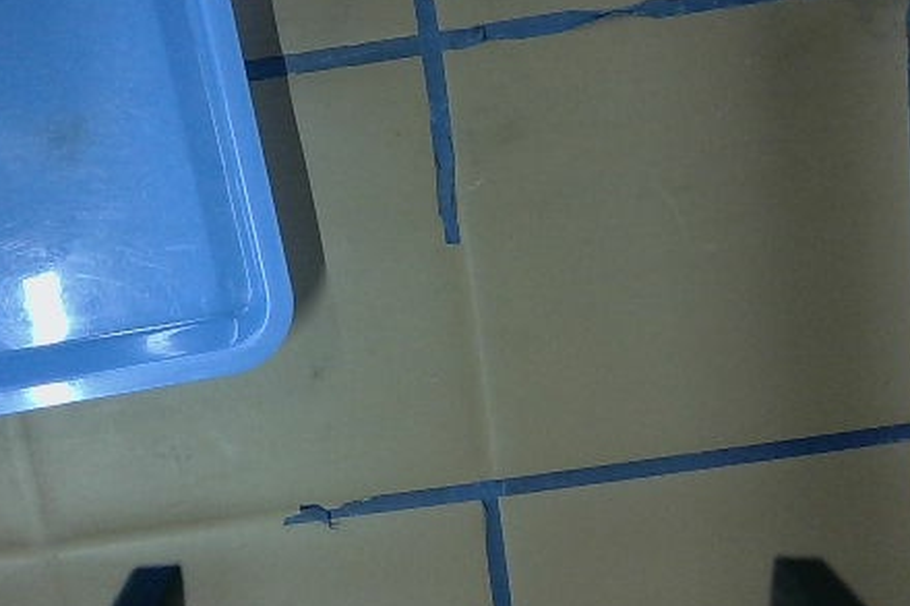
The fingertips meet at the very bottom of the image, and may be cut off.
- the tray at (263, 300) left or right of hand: Left.
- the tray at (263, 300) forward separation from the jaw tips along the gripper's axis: 31.9 cm.
